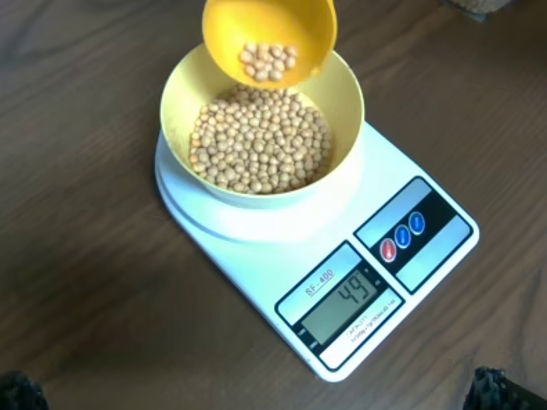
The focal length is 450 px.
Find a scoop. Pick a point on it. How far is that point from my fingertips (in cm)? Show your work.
Where the fingertips would meet: pixel (252, 402), depth ≈ 9.5 cm
Scoop: pixel (263, 18), depth ≈ 22.3 cm
Ahead = object depth - fingertip depth = 22.3 - 9.5 = 12.8 cm
Right of the fingertips ≈ 0.4 cm
Down from the fingertips ≈ -14.6 cm
Total distance = √(ahead² + right² + down²) = √(12.8² + 0.4² + (-14.6)²) = 19.4 cm
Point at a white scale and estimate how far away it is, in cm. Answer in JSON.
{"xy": [334, 261], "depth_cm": 29.2}
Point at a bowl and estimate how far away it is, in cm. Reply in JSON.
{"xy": [200, 82], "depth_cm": 29.1}
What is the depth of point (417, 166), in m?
0.32
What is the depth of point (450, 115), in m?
0.36
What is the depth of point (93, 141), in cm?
35.1
